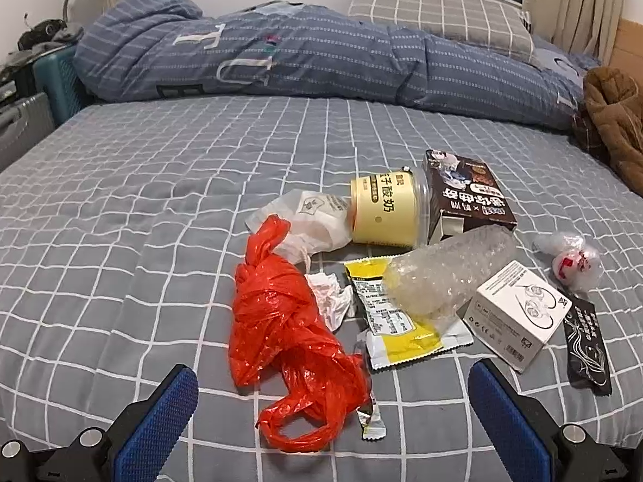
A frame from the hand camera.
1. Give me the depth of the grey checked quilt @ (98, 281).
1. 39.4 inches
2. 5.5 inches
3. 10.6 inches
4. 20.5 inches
3
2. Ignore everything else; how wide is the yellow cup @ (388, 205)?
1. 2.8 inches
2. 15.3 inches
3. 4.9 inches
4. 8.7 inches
1
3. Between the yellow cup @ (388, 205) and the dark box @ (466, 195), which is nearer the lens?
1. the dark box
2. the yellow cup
2
